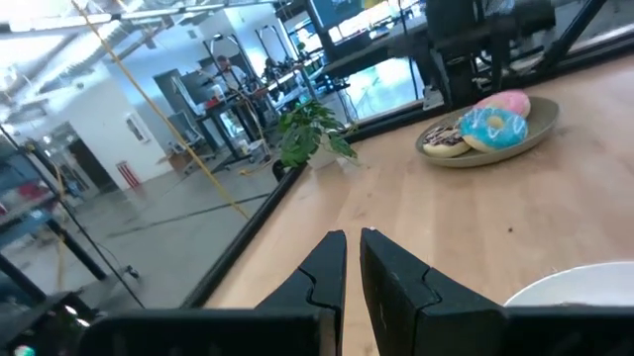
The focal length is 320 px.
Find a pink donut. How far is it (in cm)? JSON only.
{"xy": [511, 100], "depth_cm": 46.4}
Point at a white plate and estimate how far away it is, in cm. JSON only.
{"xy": [595, 285], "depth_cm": 21.9}
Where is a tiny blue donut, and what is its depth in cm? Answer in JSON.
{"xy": [493, 129], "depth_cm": 42.0}
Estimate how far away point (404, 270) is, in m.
0.07
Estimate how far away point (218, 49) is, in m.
4.39
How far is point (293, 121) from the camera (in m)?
0.66
